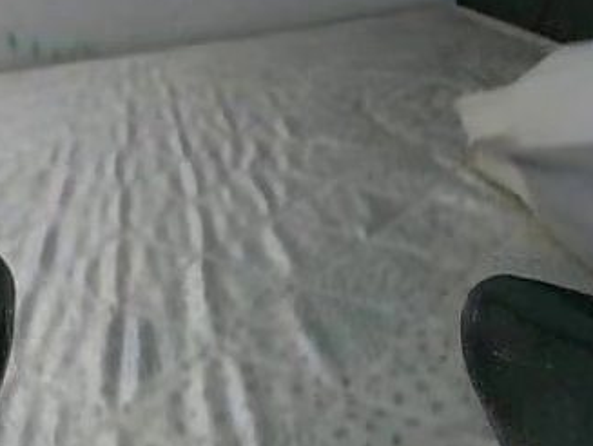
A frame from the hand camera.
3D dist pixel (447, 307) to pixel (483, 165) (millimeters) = 210
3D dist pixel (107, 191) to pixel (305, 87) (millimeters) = 389
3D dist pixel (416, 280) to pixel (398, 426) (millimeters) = 170
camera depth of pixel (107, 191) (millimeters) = 785
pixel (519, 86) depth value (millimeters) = 690
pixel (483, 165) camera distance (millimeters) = 712
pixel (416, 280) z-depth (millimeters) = 585
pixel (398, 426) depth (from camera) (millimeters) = 435
